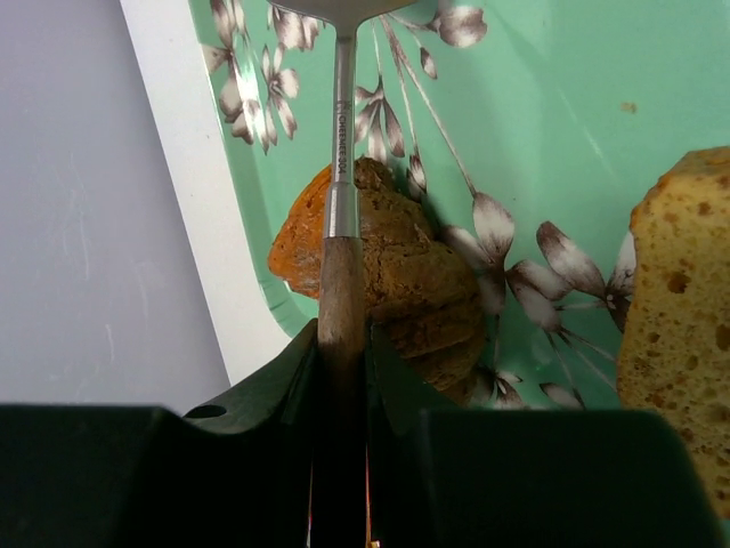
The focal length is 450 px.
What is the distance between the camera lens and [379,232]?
0.536ft

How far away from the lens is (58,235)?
567 mm

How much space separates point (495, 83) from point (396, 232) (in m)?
0.058

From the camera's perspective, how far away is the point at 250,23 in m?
0.255

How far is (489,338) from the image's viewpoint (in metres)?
0.173

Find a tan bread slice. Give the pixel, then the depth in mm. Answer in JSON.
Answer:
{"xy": [684, 331], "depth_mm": 90}

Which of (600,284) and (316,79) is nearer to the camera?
(600,284)

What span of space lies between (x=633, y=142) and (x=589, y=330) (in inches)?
2.22

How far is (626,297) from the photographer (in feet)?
0.401

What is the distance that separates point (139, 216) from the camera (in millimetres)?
612

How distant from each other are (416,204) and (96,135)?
21.86 inches

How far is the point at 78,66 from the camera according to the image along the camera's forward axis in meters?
0.533

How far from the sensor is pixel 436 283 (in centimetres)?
15.0

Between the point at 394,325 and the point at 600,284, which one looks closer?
the point at 600,284

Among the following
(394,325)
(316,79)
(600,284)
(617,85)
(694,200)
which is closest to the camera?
(694,200)

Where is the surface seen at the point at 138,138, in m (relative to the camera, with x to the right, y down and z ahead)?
(-0.301, -0.188, 0.587)

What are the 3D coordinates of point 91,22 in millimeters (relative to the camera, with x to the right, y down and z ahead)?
(-328, -310, 530)

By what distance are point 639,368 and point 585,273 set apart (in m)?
0.038
